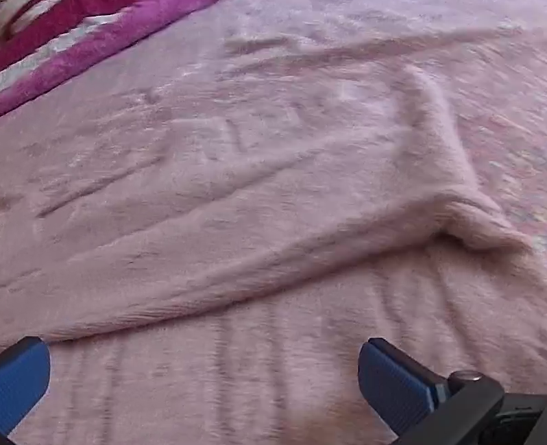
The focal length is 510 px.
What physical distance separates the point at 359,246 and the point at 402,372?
10.2 cm

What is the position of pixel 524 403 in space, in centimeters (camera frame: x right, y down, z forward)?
(4.8, 3.4, 8.5)

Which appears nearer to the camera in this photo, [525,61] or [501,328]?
[501,328]

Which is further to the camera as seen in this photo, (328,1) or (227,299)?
(328,1)

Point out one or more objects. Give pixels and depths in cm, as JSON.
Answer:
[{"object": "sweater", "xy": [238, 221], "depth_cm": 25.7}]

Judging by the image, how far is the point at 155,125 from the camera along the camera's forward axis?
0.463m

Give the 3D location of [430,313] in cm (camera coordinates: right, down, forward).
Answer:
(5.6, 3.2, 17.5)

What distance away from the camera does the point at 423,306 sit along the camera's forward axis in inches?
7.02

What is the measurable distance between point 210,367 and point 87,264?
11.9cm

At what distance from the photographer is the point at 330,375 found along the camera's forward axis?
0.563 ft

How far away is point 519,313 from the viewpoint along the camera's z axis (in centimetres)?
15.7

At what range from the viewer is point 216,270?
0.228 metres

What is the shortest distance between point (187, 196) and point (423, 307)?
0.539 feet

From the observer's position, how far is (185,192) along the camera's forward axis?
0.981 ft

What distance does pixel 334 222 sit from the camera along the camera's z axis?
0.220 m

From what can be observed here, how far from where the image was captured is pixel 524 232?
0.636 feet

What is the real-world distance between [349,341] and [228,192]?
0.131m

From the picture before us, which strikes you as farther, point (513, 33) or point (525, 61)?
point (513, 33)
